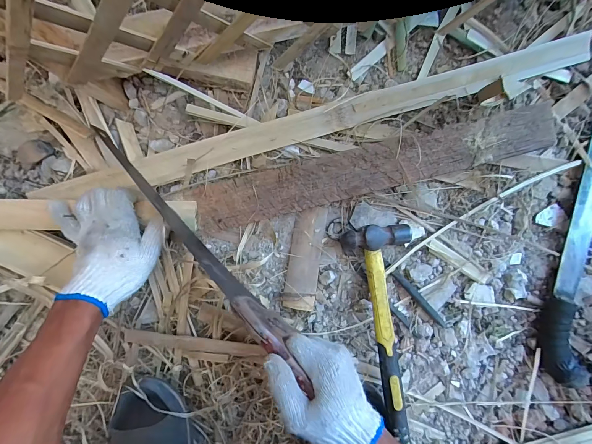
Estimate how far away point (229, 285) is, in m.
0.351
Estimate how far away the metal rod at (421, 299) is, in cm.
44.8
